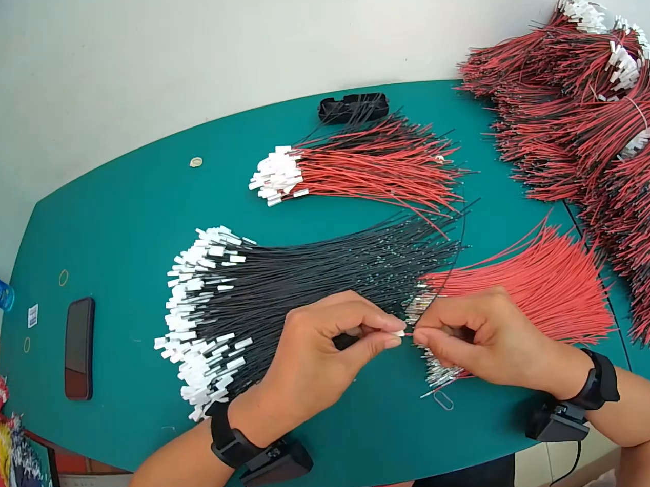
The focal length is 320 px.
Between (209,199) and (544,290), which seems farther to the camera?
(209,199)

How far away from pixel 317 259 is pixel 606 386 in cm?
31.1

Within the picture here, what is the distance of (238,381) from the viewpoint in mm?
287

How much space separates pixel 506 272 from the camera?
0.991ft

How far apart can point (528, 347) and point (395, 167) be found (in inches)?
10.94

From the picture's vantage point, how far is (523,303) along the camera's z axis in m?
0.270

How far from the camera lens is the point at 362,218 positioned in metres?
0.382

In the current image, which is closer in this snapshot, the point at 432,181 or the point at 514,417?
the point at 514,417

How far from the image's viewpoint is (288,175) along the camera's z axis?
373 mm

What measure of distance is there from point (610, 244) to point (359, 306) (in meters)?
0.345

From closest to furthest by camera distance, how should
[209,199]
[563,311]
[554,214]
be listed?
1. [563,311]
2. [554,214]
3. [209,199]

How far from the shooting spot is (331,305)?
22.7 centimetres

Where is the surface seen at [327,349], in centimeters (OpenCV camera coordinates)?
(0.1, 7.5, 21.5)

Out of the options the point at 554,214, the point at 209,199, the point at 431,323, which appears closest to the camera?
the point at 431,323

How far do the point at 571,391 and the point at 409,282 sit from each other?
7.69 inches

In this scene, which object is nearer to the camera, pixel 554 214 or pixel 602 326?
pixel 602 326

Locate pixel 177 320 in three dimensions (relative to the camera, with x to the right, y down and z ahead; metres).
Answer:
(-0.171, 0.084, 0.325)

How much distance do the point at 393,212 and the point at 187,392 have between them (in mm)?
316

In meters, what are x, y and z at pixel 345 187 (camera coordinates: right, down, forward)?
(0.025, -0.069, 0.388)

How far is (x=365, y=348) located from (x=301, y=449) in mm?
114

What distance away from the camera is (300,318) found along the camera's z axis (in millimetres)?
217

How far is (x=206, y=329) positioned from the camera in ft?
1.027

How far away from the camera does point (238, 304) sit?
32.7cm
